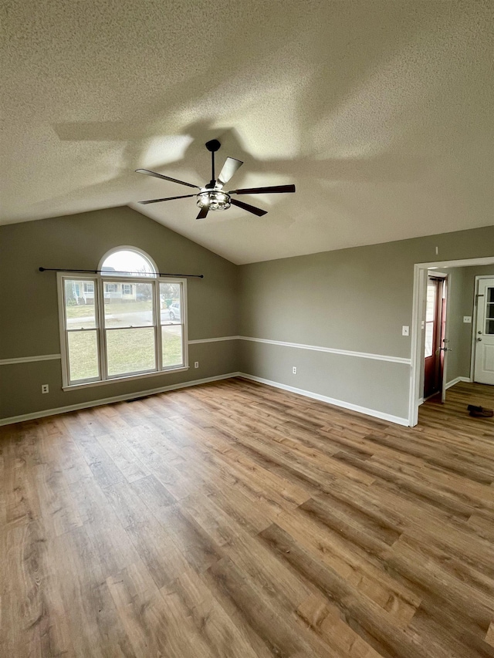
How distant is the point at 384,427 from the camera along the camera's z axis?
3781 millimetres

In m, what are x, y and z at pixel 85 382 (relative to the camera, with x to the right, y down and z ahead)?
(-2.55, 0.85, 4.59)

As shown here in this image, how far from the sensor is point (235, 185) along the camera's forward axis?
3.38 metres

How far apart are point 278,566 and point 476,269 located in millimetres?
6114

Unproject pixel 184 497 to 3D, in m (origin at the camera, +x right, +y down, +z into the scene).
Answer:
(-0.53, 1.42, 2.46)

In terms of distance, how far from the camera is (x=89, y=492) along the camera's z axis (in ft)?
8.35

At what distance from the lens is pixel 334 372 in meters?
4.62

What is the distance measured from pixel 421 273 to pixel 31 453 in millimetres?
5065

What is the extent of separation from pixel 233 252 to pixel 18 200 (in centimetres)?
343

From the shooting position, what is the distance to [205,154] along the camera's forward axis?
2.75 metres

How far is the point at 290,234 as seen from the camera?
4.37 m

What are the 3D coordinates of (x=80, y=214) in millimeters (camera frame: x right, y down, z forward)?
(-2513, -1738, 4395)

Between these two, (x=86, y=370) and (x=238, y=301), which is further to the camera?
(x=238, y=301)

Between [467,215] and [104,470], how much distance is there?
453 centimetres

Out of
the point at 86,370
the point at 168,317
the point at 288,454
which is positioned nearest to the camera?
the point at 288,454

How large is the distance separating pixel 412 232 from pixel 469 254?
66 cm

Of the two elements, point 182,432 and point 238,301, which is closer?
point 182,432

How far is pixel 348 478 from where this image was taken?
270 centimetres

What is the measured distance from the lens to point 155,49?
4.32 ft

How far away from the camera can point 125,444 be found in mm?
3404

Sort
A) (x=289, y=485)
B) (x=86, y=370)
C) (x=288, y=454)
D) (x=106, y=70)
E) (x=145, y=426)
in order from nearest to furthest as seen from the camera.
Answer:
(x=106, y=70) → (x=289, y=485) → (x=288, y=454) → (x=145, y=426) → (x=86, y=370)

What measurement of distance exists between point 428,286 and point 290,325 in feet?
7.62

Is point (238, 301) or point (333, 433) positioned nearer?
point (333, 433)
